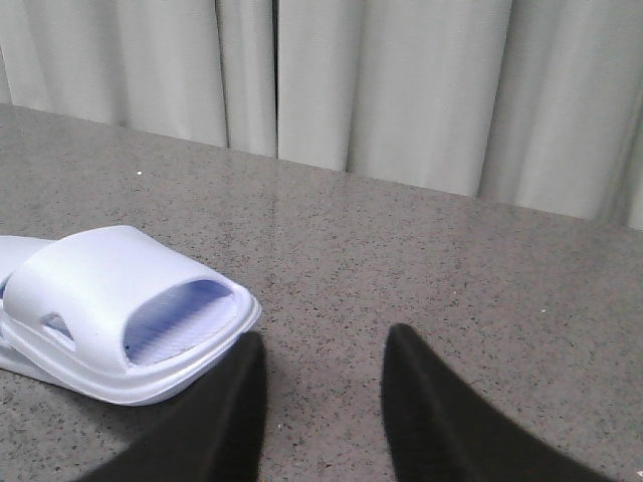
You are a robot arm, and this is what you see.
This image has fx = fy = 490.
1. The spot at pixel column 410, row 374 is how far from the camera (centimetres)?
About 9.0 cm.
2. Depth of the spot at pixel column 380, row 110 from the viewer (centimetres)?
Somewhere near 61.1 cm.
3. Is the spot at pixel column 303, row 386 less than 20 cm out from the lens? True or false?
false
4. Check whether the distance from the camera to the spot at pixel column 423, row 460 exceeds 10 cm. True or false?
false
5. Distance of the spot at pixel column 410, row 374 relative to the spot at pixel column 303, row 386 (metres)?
About 0.254 m apart.
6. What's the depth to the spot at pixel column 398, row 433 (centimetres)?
Approximately 8.2 cm.
